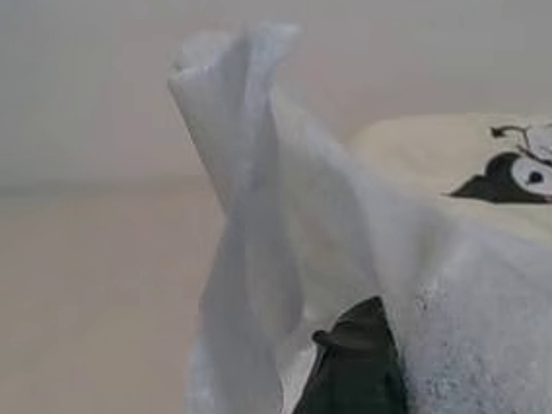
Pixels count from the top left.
* **the spot at pixel (401, 170) range from camera:** 38 inches.
* **measured depth of the spot at pixel (263, 294):** 5 inches.
* **estimated depth of the spot at pixel (294, 278):** 5 inches.
